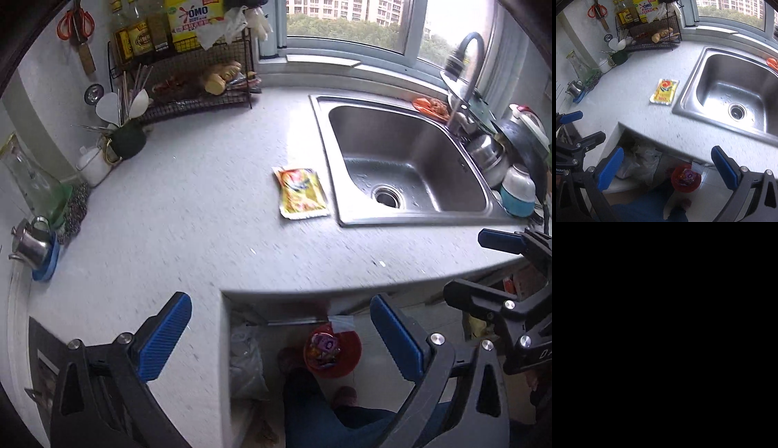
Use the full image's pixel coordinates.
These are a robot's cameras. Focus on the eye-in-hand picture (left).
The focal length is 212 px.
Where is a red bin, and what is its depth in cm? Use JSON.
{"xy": [333, 351], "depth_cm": 75.5}
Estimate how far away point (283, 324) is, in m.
0.84
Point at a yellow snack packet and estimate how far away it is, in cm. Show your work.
Pixel: (301, 192)
Opposite edges: (279, 195), (322, 189)
Size in pixels = √((322 - 279)² + (195 - 189)²) = 43 px
Real size ≈ 6.3 cm
Distance from the camera = focal length × real size / size in pixels = 212 × 6.3 / 43 = 31.1 cm
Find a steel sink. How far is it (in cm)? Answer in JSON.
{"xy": [407, 166], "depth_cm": 57.4}
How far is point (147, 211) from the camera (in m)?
0.29
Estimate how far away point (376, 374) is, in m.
0.73
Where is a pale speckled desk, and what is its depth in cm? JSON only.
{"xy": [193, 221], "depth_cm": 27.9}
